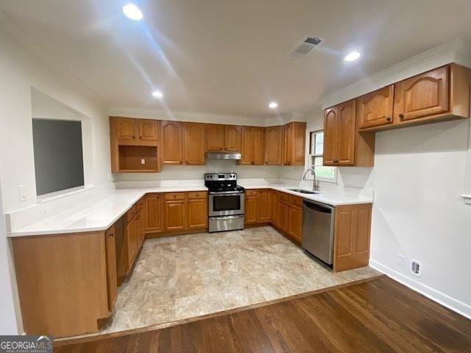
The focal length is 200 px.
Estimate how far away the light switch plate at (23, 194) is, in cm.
163.9
